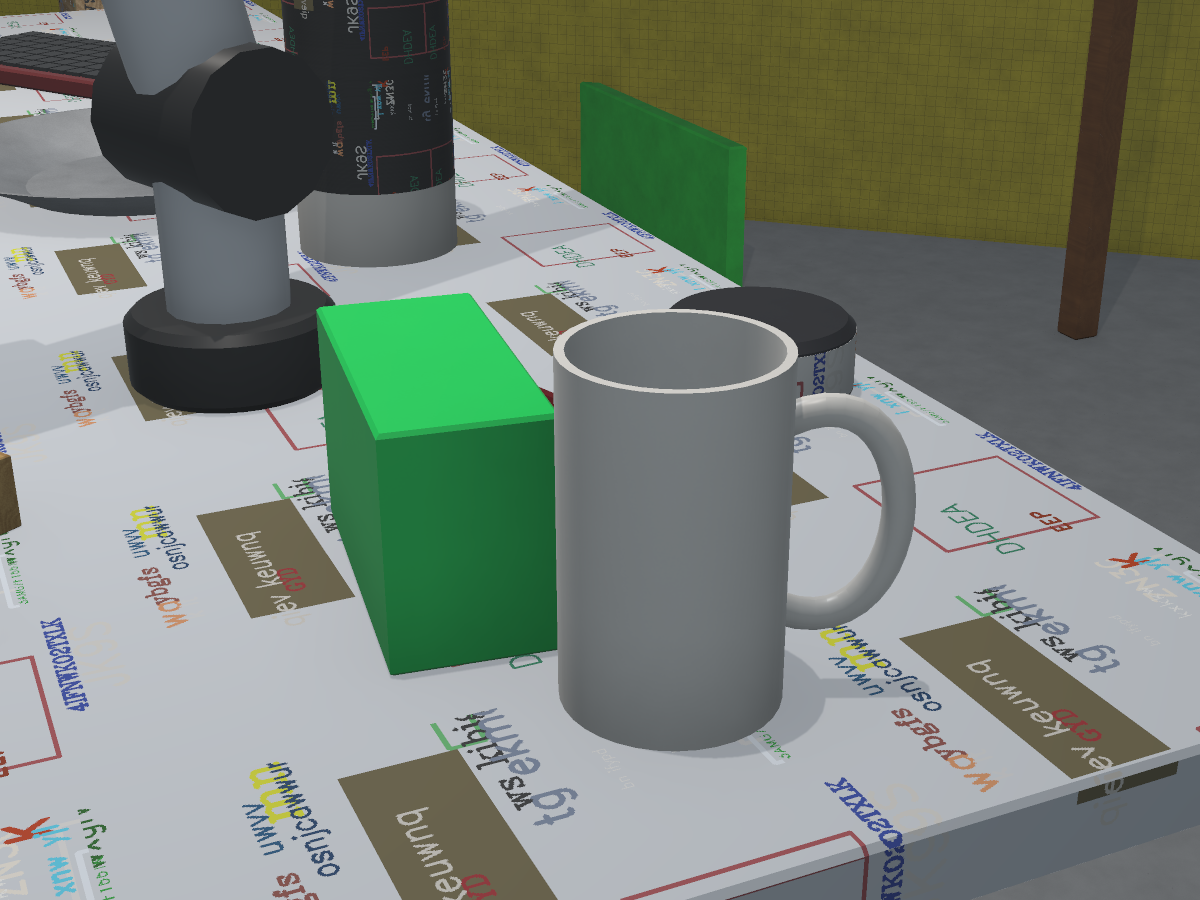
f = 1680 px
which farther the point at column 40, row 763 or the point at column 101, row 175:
The point at column 101, row 175
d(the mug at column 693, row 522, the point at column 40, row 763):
199 millimetres
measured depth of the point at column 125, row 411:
719 millimetres
